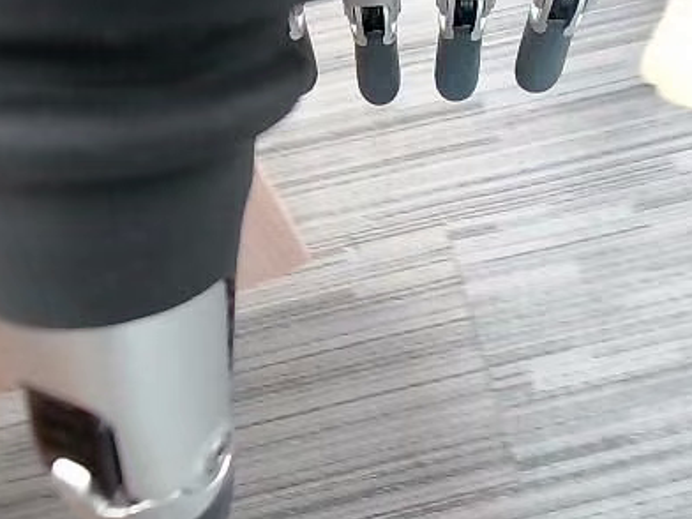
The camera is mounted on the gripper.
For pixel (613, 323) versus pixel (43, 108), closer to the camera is pixel (43, 108).
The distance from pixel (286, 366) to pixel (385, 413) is 0.12 m.
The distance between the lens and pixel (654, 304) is 0.58 m.
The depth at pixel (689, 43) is 0.58 m.
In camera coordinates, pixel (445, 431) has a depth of 0.55 m.
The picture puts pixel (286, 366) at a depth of 0.60 m.
